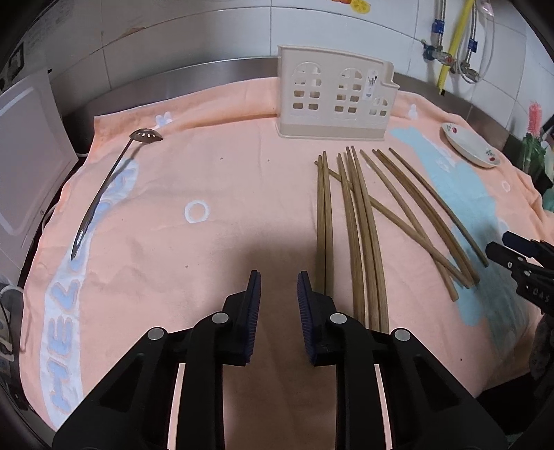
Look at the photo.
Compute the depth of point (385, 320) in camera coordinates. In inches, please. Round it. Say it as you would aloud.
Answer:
six inches
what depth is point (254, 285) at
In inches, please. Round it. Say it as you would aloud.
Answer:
four inches
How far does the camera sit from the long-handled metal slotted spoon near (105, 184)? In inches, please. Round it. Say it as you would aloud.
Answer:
nine inches
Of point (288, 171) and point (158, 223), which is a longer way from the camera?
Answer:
point (288, 171)
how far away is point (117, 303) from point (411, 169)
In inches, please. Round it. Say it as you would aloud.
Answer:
sixteen inches
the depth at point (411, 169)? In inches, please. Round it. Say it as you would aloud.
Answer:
eleven inches
